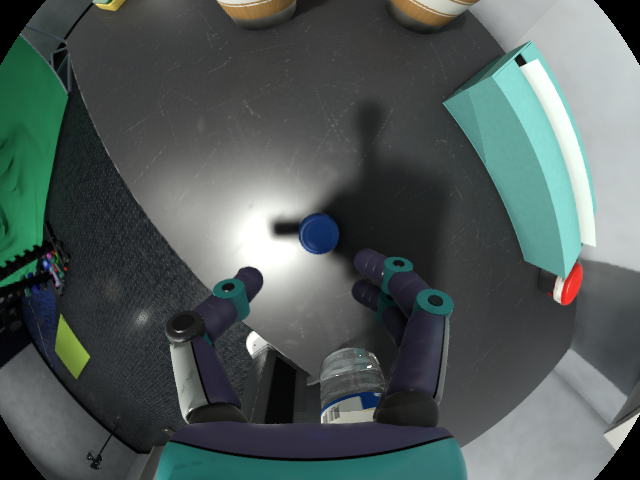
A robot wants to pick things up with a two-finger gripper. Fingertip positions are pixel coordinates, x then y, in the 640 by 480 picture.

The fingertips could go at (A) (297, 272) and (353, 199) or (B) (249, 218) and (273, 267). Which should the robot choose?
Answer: A

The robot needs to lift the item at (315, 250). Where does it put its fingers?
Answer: [[285, 237], [351, 227]]

